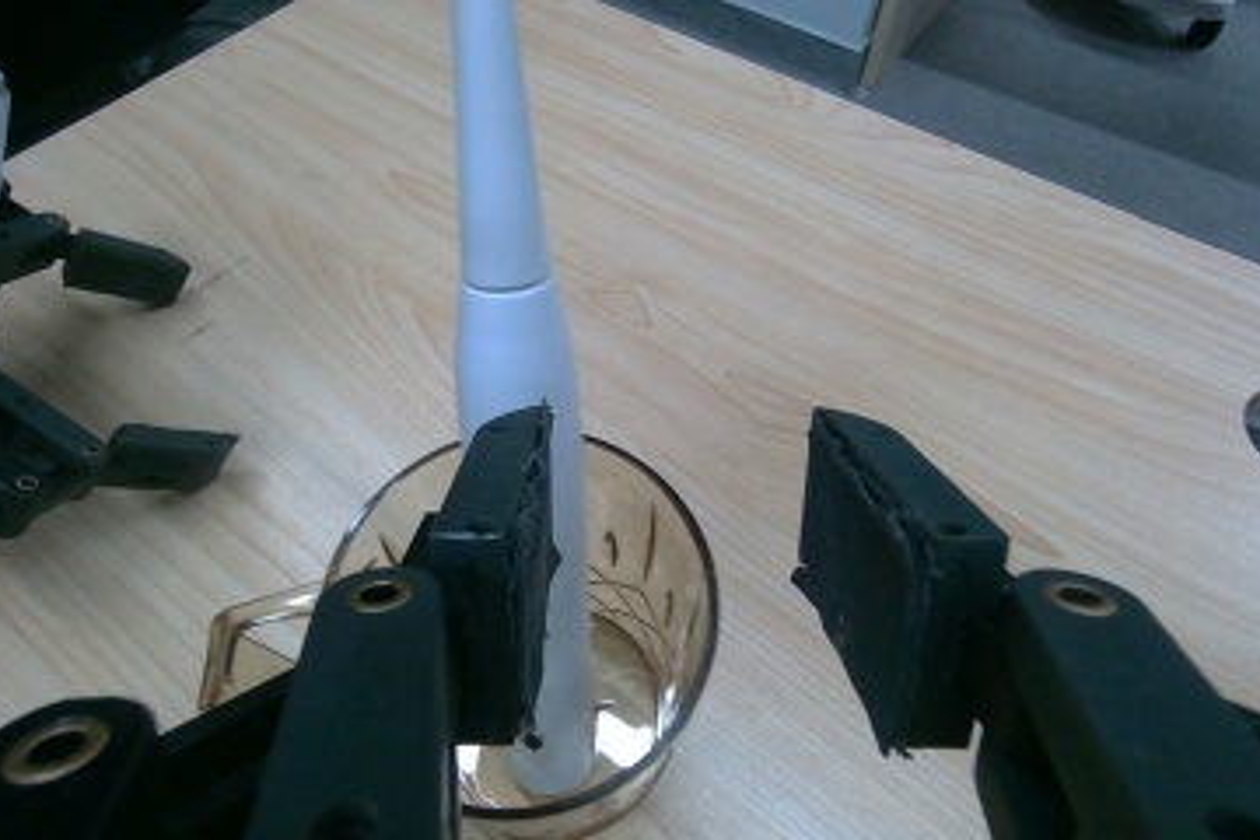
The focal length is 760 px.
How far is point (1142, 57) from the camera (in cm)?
139.1
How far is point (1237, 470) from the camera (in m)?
0.276
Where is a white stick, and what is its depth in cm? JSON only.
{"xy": [516, 358], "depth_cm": 13.1}
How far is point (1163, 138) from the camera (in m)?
1.271
